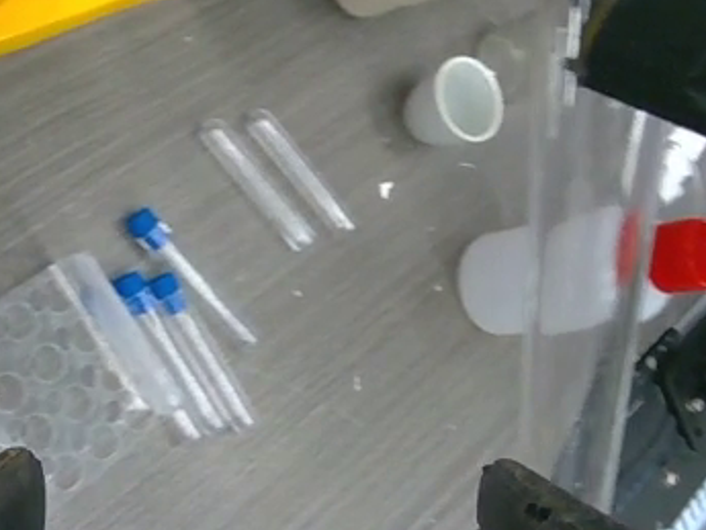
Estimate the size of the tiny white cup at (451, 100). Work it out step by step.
Real size ~ 5.2 cm
Opposite edges: (408, 100), (502, 100)
Size in pixels = 502 - 408 = 94 px
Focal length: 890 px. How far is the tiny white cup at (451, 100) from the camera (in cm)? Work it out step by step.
Distance = focal length * real size / size in pixels = 890 * 5.2 / 94 = 49.2 cm
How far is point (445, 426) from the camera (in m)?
0.492
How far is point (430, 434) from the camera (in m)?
0.485
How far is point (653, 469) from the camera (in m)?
0.586
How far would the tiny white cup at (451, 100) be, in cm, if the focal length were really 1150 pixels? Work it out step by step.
Distance = focal length * real size / size in pixels = 1150 * 5.2 / 94 = 63.6 cm
